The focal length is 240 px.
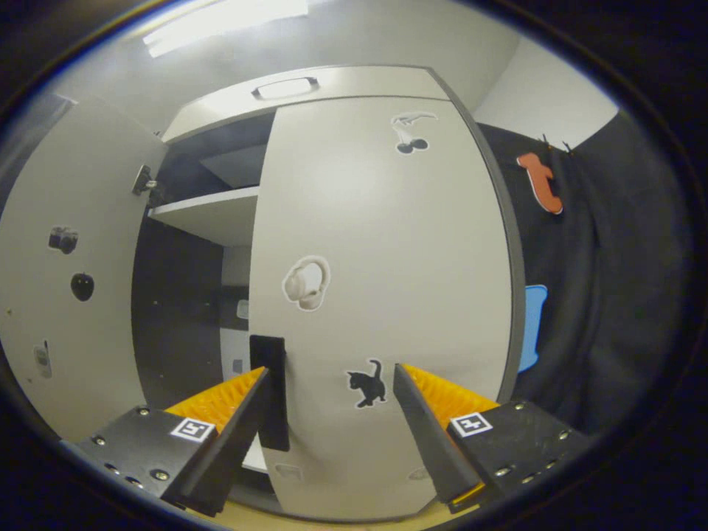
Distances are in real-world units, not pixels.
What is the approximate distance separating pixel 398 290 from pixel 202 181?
0.447 meters

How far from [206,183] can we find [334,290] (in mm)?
415

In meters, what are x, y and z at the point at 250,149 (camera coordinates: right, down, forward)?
(-0.180, -0.240, 0.346)

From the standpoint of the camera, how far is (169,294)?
311mm

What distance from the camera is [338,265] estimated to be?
19.0 centimetres

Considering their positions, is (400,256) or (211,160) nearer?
(400,256)

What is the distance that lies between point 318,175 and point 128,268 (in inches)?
11.94

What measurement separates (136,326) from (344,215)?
0.350m

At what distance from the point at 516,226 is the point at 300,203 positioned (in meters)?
0.213

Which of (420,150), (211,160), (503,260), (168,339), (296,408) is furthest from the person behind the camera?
(211,160)

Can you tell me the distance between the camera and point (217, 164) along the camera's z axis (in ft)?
1.237

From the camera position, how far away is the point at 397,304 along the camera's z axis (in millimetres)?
182

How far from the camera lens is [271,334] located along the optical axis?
17.7cm

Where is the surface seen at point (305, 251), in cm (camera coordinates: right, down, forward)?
(-4.0, -1.4, 19.3)

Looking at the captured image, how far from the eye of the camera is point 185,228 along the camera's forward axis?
0.343 m

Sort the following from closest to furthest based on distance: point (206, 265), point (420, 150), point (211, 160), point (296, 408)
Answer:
1. point (296, 408)
2. point (420, 150)
3. point (211, 160)
4. point (206, 265)

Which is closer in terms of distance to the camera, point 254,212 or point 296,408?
point 296,408

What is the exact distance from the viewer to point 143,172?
224 millimetres

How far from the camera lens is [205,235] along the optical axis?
395 millimetres

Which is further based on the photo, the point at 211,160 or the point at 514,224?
the point at 211,160

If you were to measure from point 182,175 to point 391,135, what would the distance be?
36.8 centimetres

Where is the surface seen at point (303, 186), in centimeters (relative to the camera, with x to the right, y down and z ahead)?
(-4.6, -8.5, 20.7)

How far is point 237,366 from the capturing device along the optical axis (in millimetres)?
453
